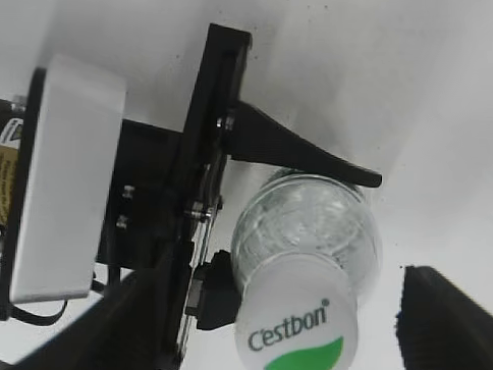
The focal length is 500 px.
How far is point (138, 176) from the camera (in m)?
0.21
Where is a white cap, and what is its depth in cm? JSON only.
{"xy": [295, 322], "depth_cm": 13.2}
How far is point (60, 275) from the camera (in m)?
0.16
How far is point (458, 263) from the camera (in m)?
0.32
